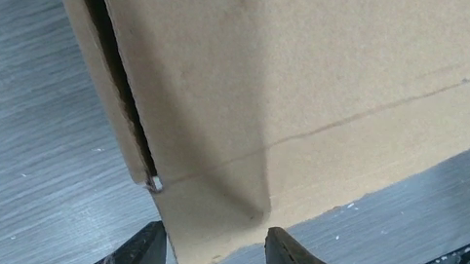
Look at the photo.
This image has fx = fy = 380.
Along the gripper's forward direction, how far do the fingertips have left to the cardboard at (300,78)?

about 0.021 metres

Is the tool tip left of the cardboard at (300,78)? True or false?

true

